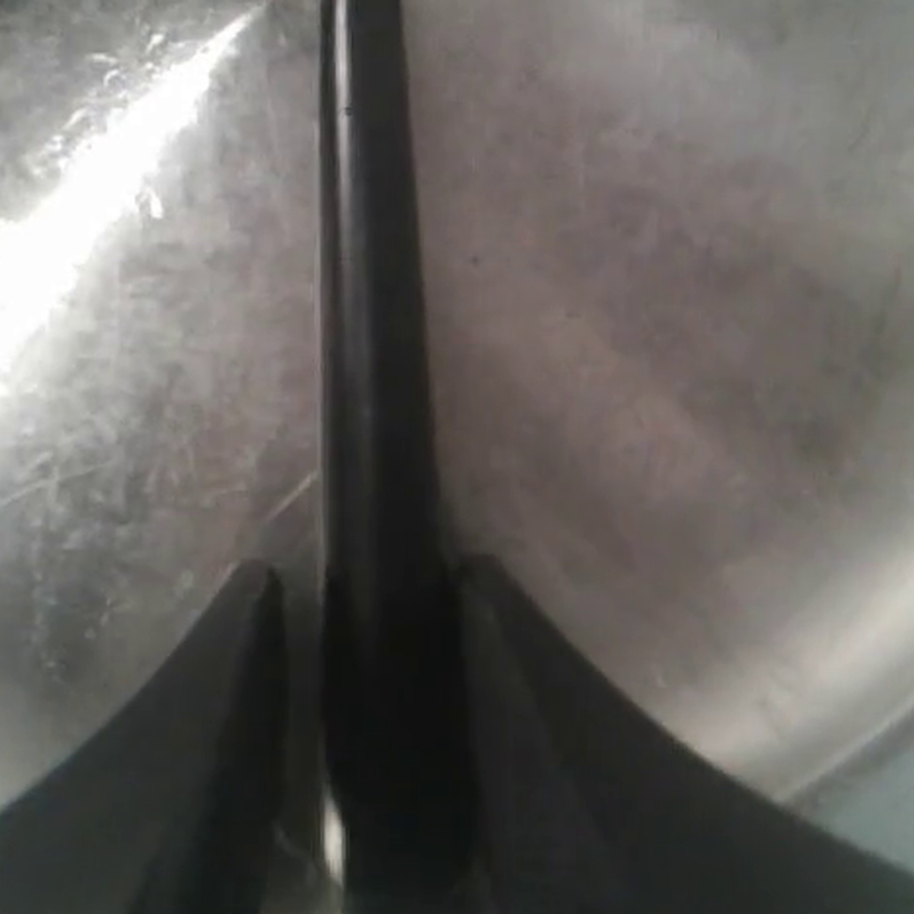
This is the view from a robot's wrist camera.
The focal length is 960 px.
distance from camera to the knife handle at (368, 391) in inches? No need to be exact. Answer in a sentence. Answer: The image puts the knife handle at (368, 391) at a depth of 5 inches.
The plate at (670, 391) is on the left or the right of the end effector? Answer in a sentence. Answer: Relative to the end effector, the plate at (670, 391) falls on the right.
